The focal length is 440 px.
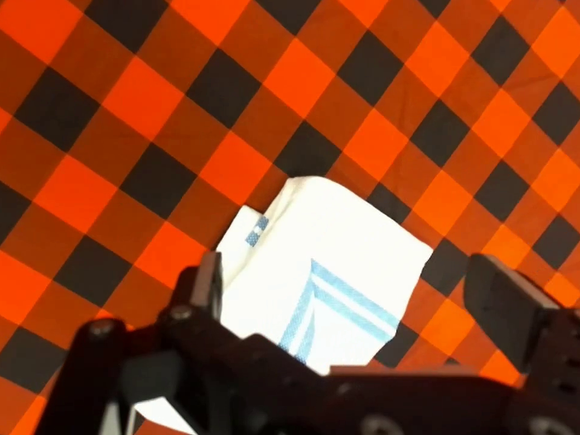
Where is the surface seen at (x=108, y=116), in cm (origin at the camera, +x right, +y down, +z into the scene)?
(-12.3, -6.9, 29.2)

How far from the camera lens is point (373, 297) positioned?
13.59 inches

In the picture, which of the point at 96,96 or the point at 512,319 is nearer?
the point at 512,319

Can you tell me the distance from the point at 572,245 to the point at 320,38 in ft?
0.99

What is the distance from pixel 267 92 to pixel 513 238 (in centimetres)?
25.5

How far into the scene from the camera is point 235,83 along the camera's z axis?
0.31 metres

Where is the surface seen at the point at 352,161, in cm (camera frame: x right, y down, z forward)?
(4.8, -4.4, 35.0)

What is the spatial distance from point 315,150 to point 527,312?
22.7cm

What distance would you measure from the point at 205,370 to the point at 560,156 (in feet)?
1.33

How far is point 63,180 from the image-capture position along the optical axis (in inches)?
11.55

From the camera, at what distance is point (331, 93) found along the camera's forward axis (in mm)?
333

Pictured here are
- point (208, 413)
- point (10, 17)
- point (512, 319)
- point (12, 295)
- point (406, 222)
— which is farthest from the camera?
point (406, 222)

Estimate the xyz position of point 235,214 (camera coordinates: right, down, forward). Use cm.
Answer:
(-4.1, -0.2, 33.3)

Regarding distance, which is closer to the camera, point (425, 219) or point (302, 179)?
point (302, 179)

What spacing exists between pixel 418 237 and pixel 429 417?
1.002 ft

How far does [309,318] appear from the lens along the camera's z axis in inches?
12.77

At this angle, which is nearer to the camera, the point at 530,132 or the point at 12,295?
the point at 12,295

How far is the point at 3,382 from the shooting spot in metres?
0.31

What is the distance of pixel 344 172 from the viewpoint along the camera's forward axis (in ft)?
1.15

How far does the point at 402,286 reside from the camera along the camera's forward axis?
35.6 cm

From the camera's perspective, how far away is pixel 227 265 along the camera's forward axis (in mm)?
327

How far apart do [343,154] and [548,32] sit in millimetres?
195

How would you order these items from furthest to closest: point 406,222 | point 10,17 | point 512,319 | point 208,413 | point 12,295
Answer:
point 406,222 → point 12,295 → point 10,17 → point 512,319 → point 208,413
